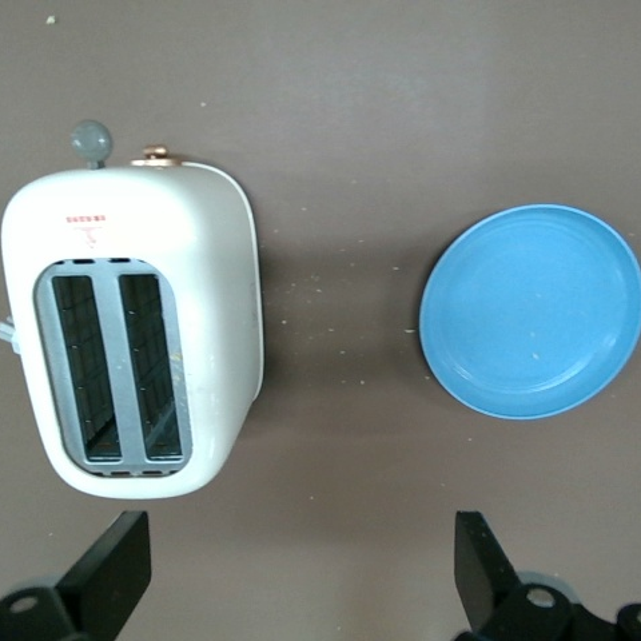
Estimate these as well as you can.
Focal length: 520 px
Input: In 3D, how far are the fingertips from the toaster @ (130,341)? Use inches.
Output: I estimate 8 inches.
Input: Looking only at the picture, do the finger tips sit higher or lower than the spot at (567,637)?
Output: The finger tips are higher in the picture.
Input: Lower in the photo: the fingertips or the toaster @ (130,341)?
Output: In the photo, the fingertips appear lower than the toaster @ (130,341).
